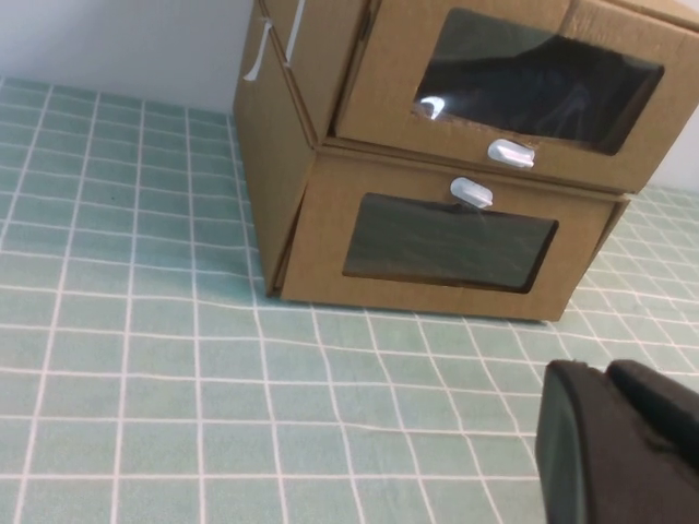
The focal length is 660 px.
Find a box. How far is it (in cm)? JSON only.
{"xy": [360, 228], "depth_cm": 50.5}
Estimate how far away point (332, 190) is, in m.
0.478
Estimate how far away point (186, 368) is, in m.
0.449
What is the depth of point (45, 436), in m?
0.380
